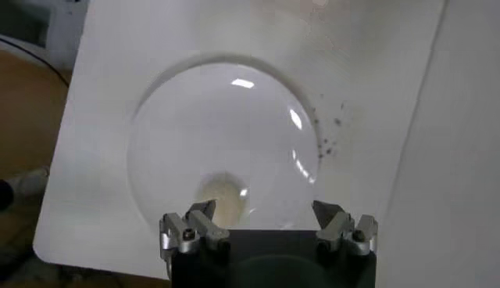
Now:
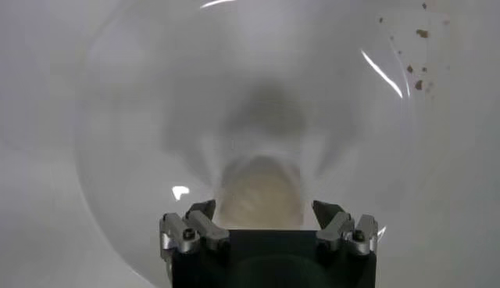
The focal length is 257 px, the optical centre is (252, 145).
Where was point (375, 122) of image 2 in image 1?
[295, 168]
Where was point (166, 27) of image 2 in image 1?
[188, 92]
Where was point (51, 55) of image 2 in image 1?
[119, 92]
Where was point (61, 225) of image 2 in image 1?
[103, 188]
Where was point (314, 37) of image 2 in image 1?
[271, 113]
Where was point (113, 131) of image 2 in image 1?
[146, 143]
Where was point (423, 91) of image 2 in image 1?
[330, 156]
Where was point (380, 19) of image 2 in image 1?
[314, 109]
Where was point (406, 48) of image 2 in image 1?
[326, 128]
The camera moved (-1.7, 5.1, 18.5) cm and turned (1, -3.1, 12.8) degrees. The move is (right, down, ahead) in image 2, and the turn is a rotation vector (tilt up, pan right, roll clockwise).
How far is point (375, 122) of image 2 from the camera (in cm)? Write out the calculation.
In image 1: (295, 168)
Lens distortion: small
Corrected for the turn = (295, 168) rotated by (-1, 3.1, -12.8) degrees = (314, 161)
Shift in x = 314 − 375 = -61 px
Pixels from centre = 314 − 252 = 62 px
Depth = (focal length × move right − pixels from centre × move ahead) ÷ shift = (257 × (-1.7) − 62 × 18.5) ÷ (-61) = (-436.9 − 1147) ÷ (-61) = -1583.9 ÷ (-61) = 26.0 cm
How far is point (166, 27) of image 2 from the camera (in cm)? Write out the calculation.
In image 1: (188, 92)
Lens distortion: small
Corrected for the turn = (188, 92) rotated by (-1, 3.1, -12.8) degrees = (193, 111)
Shift in y = 111 − 27 = 84 px
Pixels from centre = 111 − 145 = -34 px
Depth = (focal length × move down − pixels from centre × move ahead) ÷ shift = (257 × 5.1 − (-34) × 18.5) ÷ 84 = (1310.7 − (-629)) ÷ 84 = 1939.7 ÷ 84 = 23.1 cm
